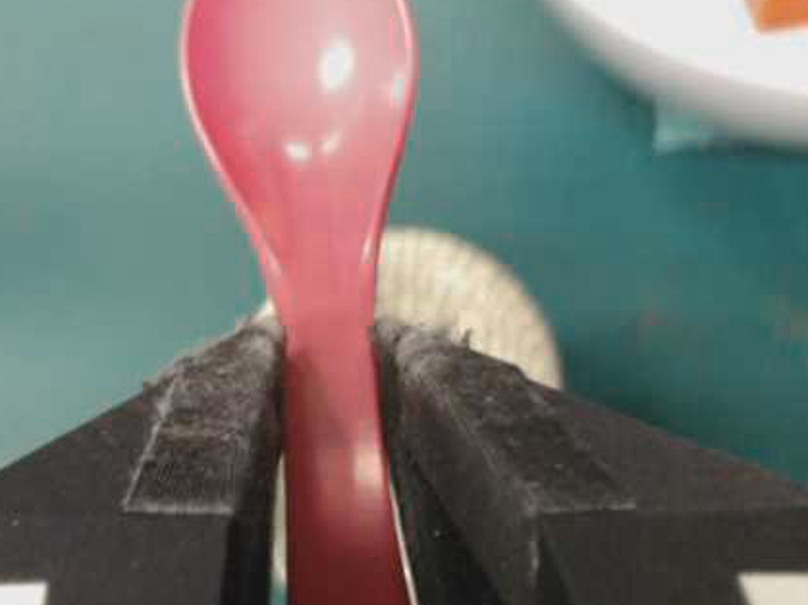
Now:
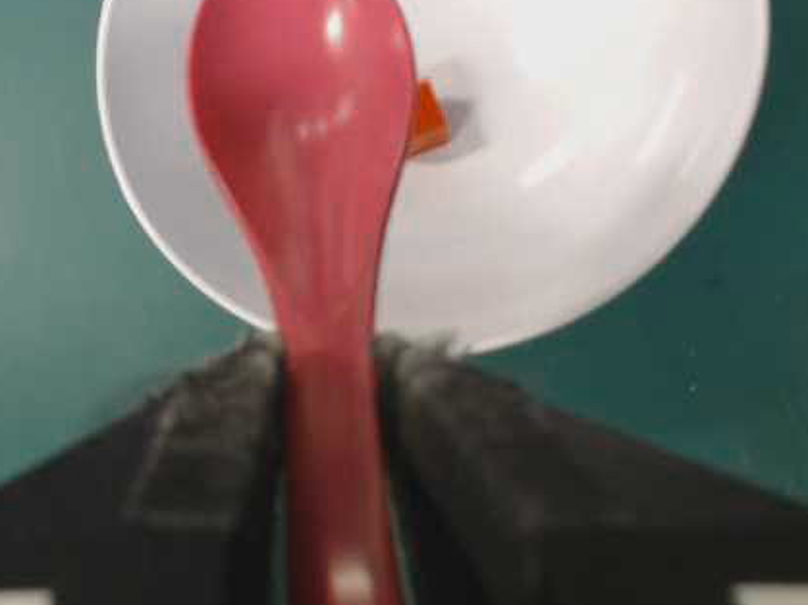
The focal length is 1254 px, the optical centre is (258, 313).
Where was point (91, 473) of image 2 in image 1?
on the gripper
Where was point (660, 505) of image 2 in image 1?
on the gripper
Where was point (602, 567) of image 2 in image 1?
on the gripper
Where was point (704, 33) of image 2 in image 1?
out of view
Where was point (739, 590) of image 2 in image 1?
on the gripper
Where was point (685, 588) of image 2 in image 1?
on the gripper
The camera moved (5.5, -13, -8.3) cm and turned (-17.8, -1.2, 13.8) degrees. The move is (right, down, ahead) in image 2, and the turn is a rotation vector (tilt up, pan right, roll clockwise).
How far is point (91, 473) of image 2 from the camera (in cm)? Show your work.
Match in image 1: it moves with the camera, so can't triangulate
Depth ≈ 10.1 cm
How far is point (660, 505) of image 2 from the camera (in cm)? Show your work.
Match in image 1: it moves with the camera, so can't triangulate
Depth ≈ 9.1 cm
